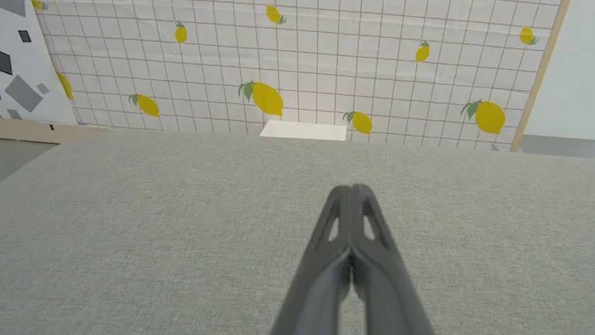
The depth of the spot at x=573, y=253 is 25.4 centimeters.
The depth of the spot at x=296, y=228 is 29.4 centimeters.
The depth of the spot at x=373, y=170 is 37.0 centimeters.
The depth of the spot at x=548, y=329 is 20.3 centimeters.
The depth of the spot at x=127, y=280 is 26.1 centimeters.
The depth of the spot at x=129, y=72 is 97.6 centimeters.
